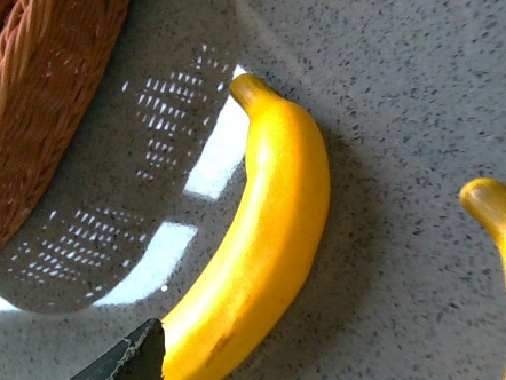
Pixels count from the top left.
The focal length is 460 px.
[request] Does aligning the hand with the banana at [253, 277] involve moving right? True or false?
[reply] False
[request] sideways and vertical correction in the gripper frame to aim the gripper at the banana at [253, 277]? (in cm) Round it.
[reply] Left 3 centimeters / down 4 centimeters
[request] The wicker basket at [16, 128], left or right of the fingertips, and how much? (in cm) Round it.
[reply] Left 16 centimeters
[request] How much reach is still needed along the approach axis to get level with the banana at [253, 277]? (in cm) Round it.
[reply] About 8 centimeters
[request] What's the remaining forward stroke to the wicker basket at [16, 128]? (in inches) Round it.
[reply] About 6 inches
